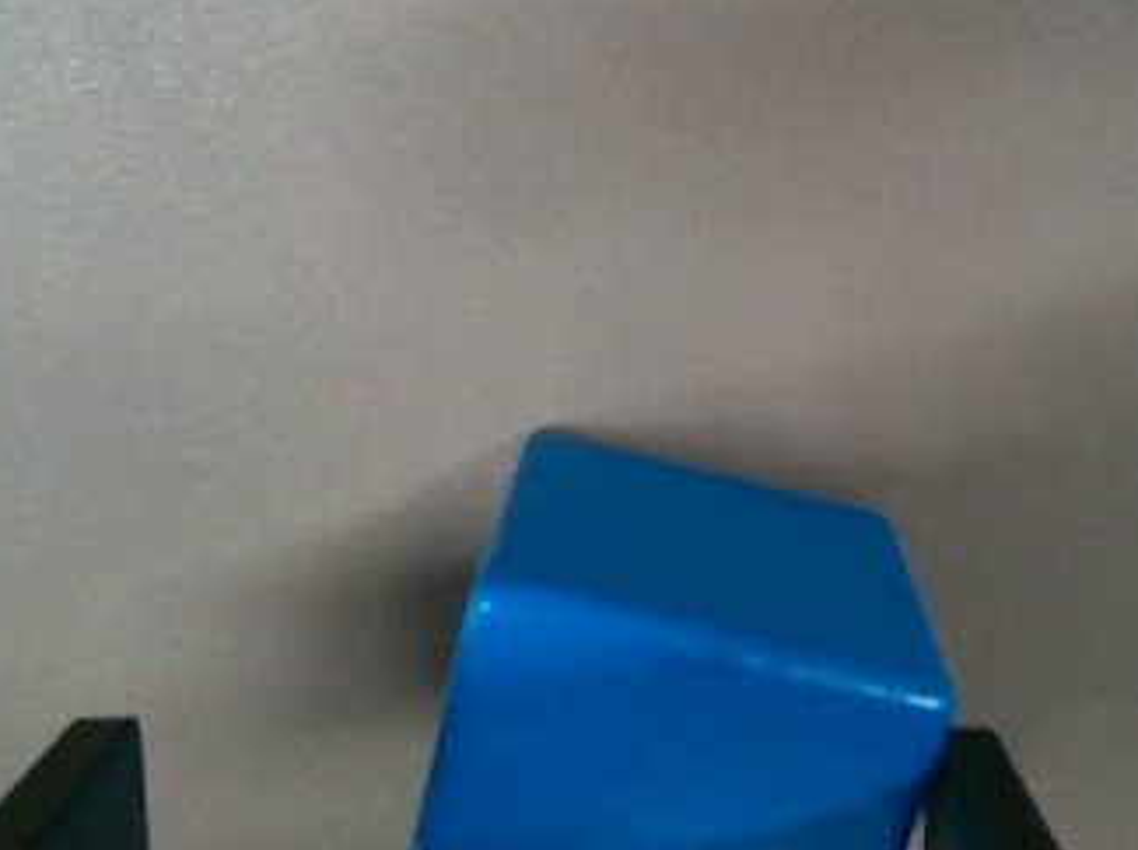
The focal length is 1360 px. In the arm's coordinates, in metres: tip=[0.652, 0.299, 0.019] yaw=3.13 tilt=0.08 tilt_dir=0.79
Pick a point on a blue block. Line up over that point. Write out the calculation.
Blue block: pixel (695, 718)
Where the gripper would land: (549, 764)
Offset right in the image ~ 0.018 m
Offset up in the image ~ 0.019 m
Image right, in the arm's axes = (cos(yaw), sin(yaw)) = (cos(3.13), sin(3.13)) = (-1.000, 0.012)
Image up, in the arm's axes = (-sin(yaw), cos(yaw)) = (-0.012, -1.000)
Move = offset right * image right + offset up * image up = 0.018 * (-1.000, 0.012) + 0.019 * (-0.012, -1.000) = (-0.018, -0.019) m
Target = tip + move = (0.652, 0.299) + (-0.018, -0.019) = (0.634, 0.280) m
Length of the move = sqrt((-0.018)**2 + (-0.019)**2) = 0.026 m
Lined up before moving (within 0.02 m)? 0.026 >= 0.02, so no
